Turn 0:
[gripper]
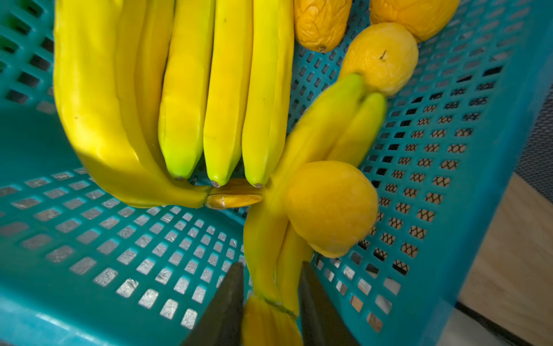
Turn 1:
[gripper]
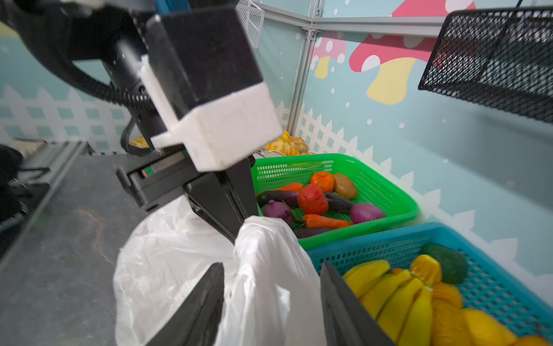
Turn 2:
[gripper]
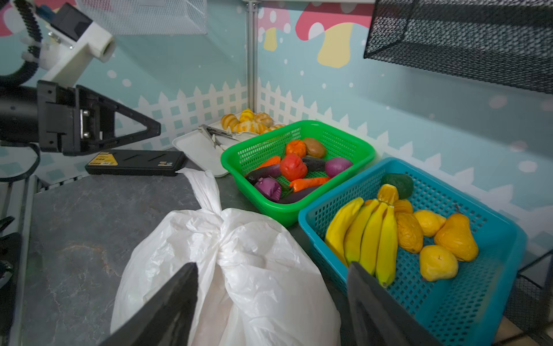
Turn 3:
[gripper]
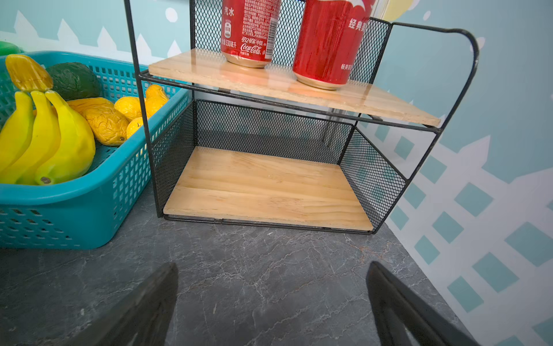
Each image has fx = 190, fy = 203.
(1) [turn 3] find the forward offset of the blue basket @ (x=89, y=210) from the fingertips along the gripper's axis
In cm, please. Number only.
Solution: 6.8
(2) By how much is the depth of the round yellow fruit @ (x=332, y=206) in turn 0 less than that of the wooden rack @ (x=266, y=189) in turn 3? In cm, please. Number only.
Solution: 19.7
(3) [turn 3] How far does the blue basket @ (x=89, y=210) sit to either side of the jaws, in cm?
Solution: 15.0 to the left
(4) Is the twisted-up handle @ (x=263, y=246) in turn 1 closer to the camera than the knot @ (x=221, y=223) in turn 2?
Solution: yep
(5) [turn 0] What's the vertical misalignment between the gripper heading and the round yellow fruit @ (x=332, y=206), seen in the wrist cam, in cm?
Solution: 1.9 up
